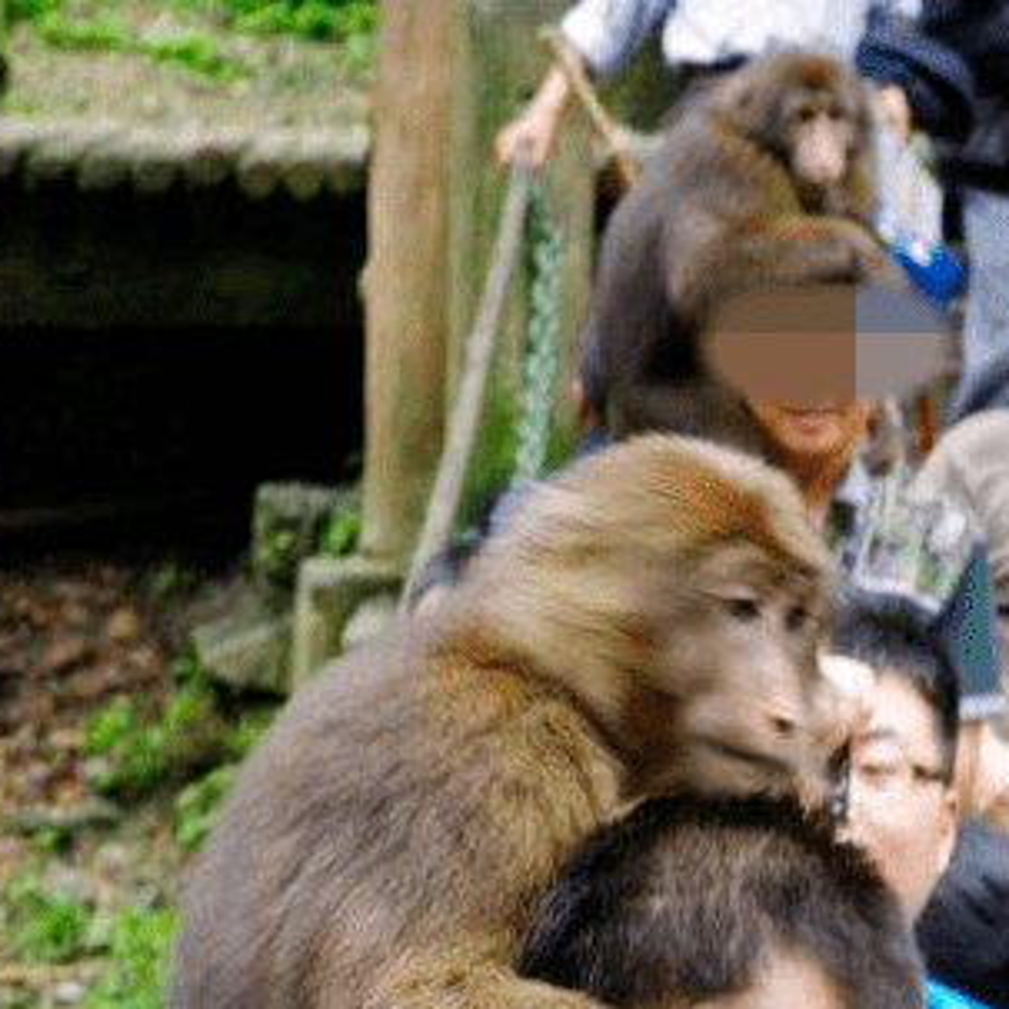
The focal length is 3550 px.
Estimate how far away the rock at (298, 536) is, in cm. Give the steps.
Endpoints: (251, 517), (353, 517)
Actual size ≈ 25.1 cm
Size in the image = 353 - 251 = 102 px
Depth = focal length × actual size / size in the image = 3550 × 25.1 / 102 = 873.6 cm
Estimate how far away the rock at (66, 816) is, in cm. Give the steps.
Endpoints: (16, 826), (118, 809)
Actual size ≈ 26.0 cm
Size in the image = √((118 - 16)² + (826 - 809)²) = 103 px
Depth = focal length × actual size / size in the image = 3550 × 26.0 / 103 = 896.1 cm
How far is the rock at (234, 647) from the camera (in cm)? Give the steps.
Endpoints: (190, 641), (291, 641)
Actual size ≈ 24.3 cm
Size in the image = 291 - 190 = 101 px
Depth = focal length × actual size / size in the image = 3550 × 24.3 / 101 = 854.1 cm
